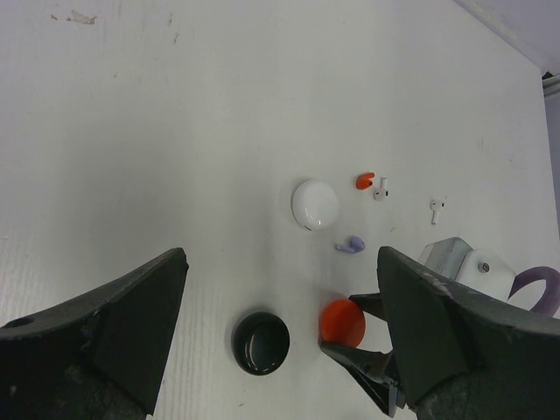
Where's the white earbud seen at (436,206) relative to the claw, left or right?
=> Right, judging by the image.
